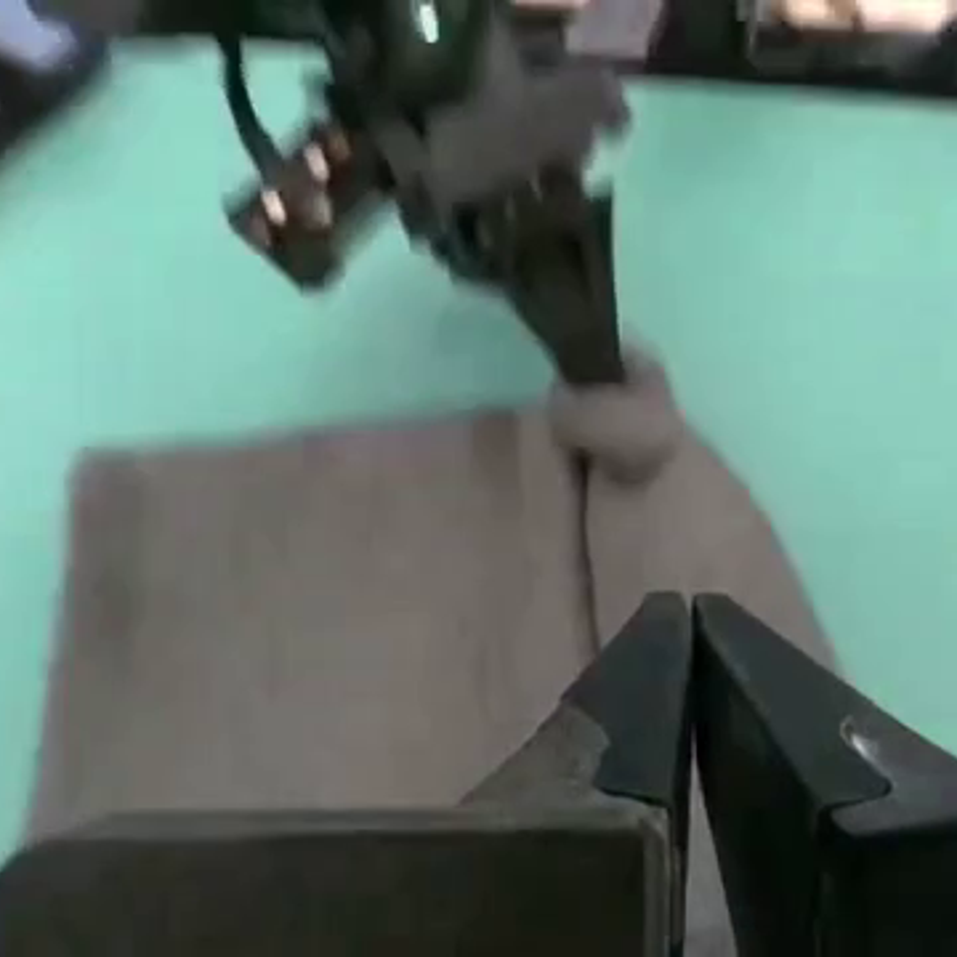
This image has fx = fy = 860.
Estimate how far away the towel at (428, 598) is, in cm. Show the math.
True span ≈ 23.5 cm
Opposite edges: (50, 669), (774, 534)
Span in the image = sqrt((774 - 50)^2 + (669 - 534)^2) = 736 px
Depth = focal length * true span / span in the image = 860 * 23.5 / 736 = 27.5 cm
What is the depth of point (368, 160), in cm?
25.5
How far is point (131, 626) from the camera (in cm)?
27.2
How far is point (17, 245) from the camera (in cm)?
40.4
